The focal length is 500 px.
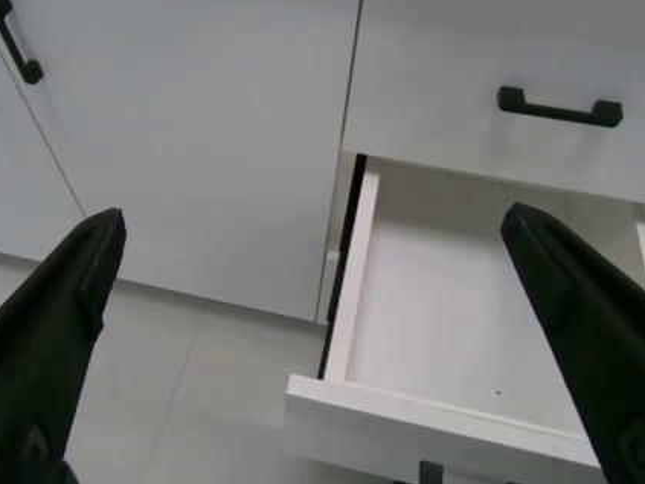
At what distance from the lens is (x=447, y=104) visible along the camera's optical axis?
0.50 m

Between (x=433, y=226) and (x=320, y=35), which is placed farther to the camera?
(x=433, y=226)

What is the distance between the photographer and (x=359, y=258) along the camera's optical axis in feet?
1.73

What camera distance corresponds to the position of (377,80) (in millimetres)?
488

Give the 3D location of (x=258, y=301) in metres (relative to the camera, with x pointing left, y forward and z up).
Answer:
(0.115, 0.883, -0.105)

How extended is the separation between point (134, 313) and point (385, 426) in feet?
2.30

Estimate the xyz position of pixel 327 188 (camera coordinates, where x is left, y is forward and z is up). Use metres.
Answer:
(-0.004, 0.619, 0.065)

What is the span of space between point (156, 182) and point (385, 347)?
0.37 meters

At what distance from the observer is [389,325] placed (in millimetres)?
639

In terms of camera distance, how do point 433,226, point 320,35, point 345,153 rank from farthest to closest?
point 433,226 → point 345,153 → point 320,35

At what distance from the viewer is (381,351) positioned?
0.62 m

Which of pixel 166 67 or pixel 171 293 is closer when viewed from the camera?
pixel 166 67

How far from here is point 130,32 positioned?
1.610ft

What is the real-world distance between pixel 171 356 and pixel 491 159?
0.69 meters

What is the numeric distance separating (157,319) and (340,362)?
624mm

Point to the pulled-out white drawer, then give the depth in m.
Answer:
(484, 332), 0.648 m

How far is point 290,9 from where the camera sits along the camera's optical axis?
0.45m

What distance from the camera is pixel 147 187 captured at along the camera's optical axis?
679mm
